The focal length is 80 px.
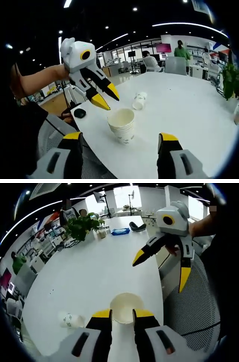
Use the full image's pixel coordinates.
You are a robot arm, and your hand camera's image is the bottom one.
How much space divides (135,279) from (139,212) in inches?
124.96

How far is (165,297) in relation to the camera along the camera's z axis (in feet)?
0.94

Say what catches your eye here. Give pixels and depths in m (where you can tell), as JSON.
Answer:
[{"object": "potted plant", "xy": [80, 225], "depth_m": 0.502}, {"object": "mesh chair", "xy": [194, 306]}, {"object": "blue packet", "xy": [120, 231], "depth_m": 0.673}]

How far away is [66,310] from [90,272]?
0.24 meters

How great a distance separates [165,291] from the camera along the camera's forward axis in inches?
11.90

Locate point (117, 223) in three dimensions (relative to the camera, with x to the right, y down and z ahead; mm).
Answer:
(-66, -743, 1037)

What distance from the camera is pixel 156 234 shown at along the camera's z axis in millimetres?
189

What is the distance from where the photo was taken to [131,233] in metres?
0.67

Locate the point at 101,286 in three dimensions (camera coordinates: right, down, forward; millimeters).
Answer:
(-87, 63, 331)

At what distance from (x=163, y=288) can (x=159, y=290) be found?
5.2cm

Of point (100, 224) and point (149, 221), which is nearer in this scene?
point (100, 224)

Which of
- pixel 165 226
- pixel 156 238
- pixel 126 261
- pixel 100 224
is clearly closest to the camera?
pixel 165 226

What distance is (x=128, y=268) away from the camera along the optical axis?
38.2cm

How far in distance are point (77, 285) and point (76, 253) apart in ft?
1.18

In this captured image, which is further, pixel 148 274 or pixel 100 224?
pixel 100 224

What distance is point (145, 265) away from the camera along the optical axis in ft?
1.25

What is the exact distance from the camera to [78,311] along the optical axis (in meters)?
0.26

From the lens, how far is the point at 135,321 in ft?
0.24
